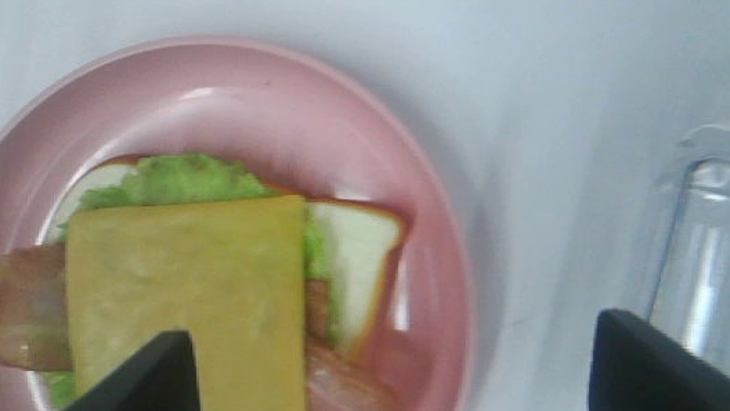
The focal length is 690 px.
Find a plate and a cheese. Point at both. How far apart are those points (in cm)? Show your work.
Plate: at (261, 104), depth ≈ 27.3 cm
Cheese: at (212, 270), depth ≈ 24.6 cm
Offset across the image ≈ 6.4 cm
Depth offset = 27.3 − 24.6 = 2.7 cm
Distance = √(offset across the image² + depth offset²) = √(6.4² + 2.7²) = 6.9 cm
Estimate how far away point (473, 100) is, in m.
0.274
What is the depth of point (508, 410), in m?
0.271
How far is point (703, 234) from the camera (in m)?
0.264
